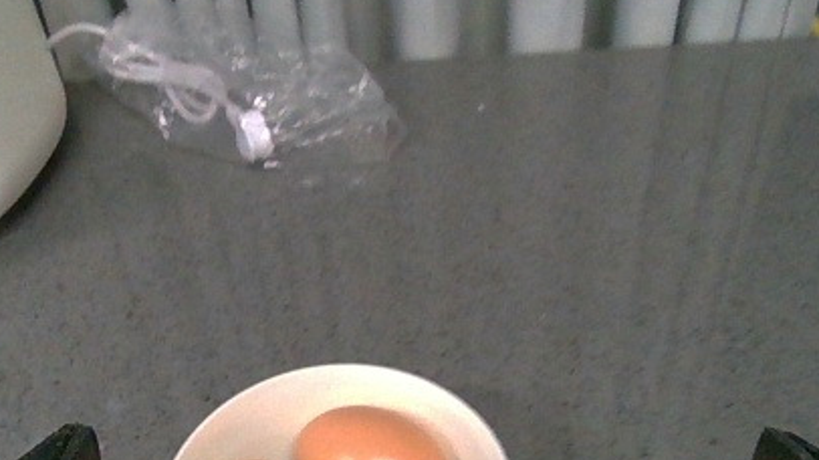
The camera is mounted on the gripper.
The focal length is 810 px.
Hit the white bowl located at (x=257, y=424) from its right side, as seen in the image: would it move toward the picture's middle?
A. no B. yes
A

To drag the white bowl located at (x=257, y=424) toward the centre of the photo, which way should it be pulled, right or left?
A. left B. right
B

